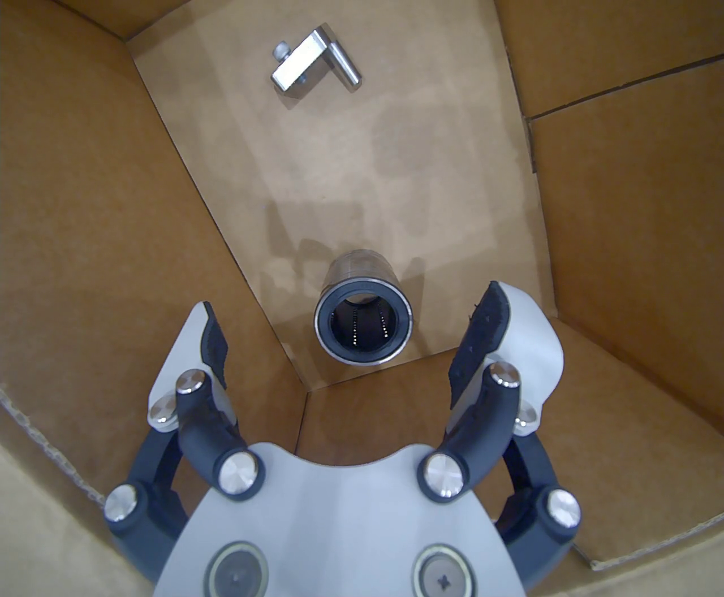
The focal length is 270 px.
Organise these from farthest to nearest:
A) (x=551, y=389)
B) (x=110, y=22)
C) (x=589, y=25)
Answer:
1. (x=110, y=22)
2. (x=589, y=25)
3. (x=551, y=389)

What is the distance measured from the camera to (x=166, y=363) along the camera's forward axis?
0.283 feet

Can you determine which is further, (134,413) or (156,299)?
(156,299)

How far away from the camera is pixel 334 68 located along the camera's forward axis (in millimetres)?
152

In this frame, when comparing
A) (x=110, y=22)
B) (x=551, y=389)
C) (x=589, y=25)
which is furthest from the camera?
(x=110, y=22)

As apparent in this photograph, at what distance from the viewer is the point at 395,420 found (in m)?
0.180

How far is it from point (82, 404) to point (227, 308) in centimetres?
9.4

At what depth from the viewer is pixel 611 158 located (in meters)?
0.116

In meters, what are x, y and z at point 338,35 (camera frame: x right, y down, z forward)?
(-0.010, -0.150, 0.150)

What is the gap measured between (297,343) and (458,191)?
164 millimetres

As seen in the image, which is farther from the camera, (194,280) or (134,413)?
(194,280)

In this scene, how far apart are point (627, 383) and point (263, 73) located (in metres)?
0.274

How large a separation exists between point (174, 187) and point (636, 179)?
9.44 inches

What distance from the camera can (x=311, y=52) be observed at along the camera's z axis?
0.136 meters

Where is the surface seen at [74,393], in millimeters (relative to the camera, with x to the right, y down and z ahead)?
(-90, 34, 80)

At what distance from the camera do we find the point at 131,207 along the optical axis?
4.88 inches

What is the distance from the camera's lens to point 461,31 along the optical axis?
14.8cm

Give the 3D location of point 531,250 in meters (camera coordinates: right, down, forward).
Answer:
(0.129, -0.028, 0.192)

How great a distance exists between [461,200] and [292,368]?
0.597 feet

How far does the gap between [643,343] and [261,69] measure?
266mm

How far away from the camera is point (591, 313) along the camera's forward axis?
0.541 ft

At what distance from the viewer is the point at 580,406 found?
0.445 ft

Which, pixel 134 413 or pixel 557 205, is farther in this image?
pixel 557 205
